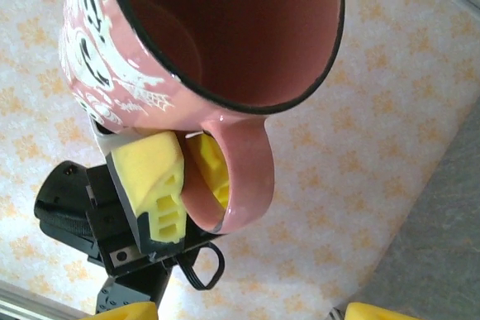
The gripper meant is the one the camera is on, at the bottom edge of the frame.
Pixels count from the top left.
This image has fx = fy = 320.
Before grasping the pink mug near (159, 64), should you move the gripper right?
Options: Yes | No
No
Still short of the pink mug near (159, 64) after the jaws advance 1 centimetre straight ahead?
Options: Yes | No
Yes
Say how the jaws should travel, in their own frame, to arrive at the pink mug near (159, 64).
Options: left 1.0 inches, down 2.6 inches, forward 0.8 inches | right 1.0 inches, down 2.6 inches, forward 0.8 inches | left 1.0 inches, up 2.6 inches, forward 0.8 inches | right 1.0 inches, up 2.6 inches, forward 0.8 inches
left 1.0 inches, up 2.6 inches, forward 0.8 inches
